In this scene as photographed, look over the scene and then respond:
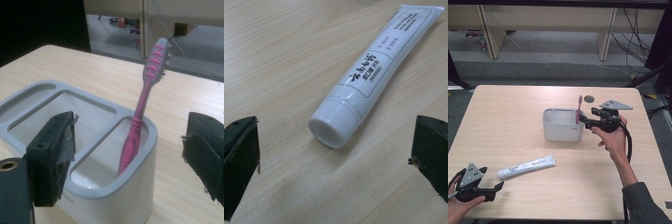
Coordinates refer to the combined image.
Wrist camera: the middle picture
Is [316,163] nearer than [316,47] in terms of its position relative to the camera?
Yes

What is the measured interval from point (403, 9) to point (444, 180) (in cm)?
20.1

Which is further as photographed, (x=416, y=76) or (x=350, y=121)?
(x=416, y=76)

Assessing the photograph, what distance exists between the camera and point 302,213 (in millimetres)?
114

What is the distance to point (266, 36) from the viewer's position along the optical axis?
208 millimetres

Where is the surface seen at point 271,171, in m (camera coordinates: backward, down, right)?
(-0.126, 0.038, -0.041)

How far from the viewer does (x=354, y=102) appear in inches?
5.02

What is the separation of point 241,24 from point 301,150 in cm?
17.1

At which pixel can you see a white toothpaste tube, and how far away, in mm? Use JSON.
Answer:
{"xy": [374, 70], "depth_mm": 144}

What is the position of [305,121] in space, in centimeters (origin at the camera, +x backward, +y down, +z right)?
(-14.9, 0.7, -2.3)

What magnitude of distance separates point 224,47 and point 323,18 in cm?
11.2

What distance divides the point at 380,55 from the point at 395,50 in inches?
0.64

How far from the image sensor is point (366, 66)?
145mm

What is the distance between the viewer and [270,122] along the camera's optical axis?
0.147 m

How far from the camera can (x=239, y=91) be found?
16.3cm

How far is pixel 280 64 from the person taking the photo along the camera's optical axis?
18.3 cm

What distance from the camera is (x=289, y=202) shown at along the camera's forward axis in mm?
116

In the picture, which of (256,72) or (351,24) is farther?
(351,24)
